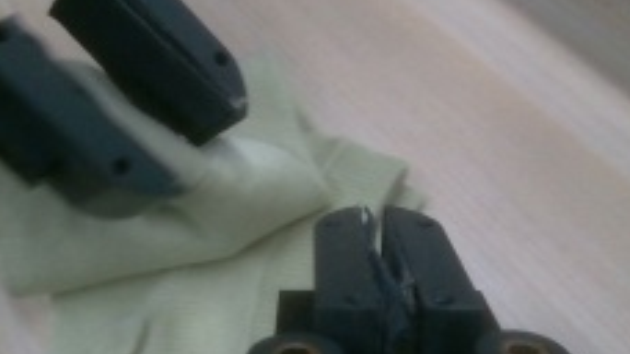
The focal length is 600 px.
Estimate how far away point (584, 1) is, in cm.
18.9
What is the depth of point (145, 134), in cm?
12.6
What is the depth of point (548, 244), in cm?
14.7
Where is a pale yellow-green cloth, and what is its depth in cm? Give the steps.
Pixel: (161, 280)
Opposite edges: (54, 312), (403, 179)
Apparent size = √((403 − 54)² + (312 − 179)²) = 373 px
Actual size ≈ 9.8 cm
Distance from the camera = focal length × actual size ÷ apparent size = 600 × 9.8 ÷ 373 = 15.8 cm
